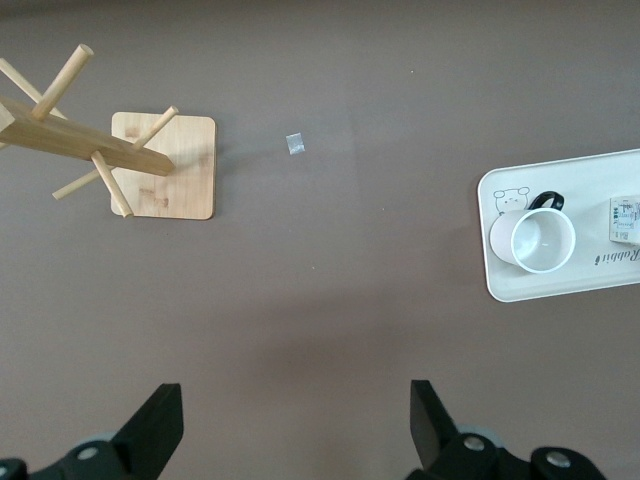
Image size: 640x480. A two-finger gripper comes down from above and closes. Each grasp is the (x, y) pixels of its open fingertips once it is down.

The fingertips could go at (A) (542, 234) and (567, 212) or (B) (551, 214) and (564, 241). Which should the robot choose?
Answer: A

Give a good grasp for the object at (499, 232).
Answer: [[539, 231], [571, 216]]

